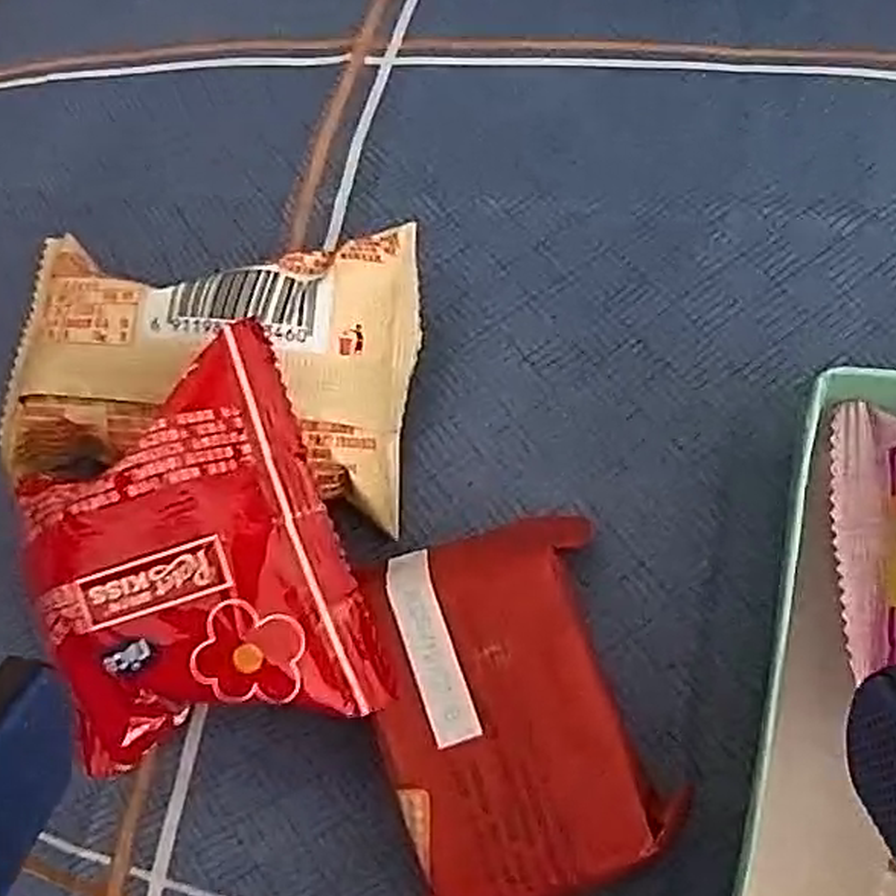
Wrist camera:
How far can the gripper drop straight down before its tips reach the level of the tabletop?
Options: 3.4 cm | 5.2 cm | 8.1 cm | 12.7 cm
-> 5.2 cm
